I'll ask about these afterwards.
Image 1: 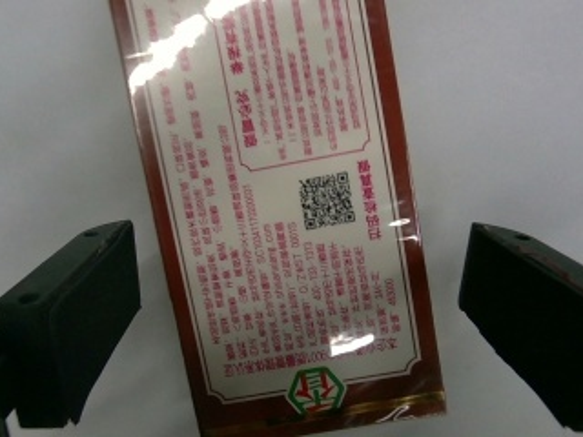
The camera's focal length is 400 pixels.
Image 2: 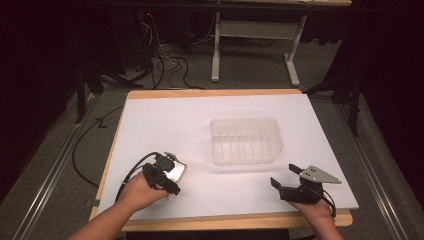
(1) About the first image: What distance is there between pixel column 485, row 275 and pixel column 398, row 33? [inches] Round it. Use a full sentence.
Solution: Between pixel column 485, row 275 and pixel column 398, row 33, the distance is 3 inches.
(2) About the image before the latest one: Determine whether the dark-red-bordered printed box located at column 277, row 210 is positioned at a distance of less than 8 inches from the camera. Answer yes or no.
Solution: Yes
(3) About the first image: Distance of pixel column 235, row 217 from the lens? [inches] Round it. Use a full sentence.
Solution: The depth of pixel column 235, row 217 is 3 inches.
